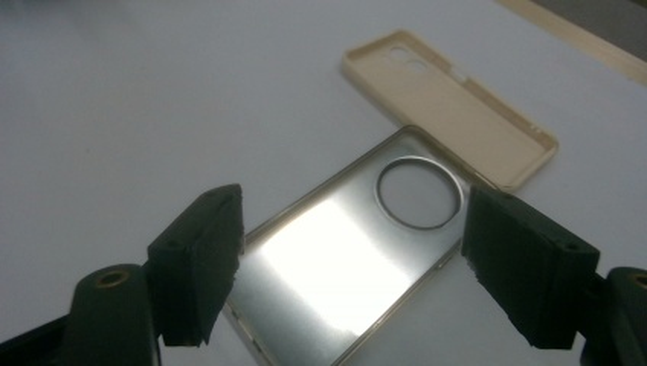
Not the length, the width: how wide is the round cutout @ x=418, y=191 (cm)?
5 cm
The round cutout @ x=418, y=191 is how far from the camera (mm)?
214 mm
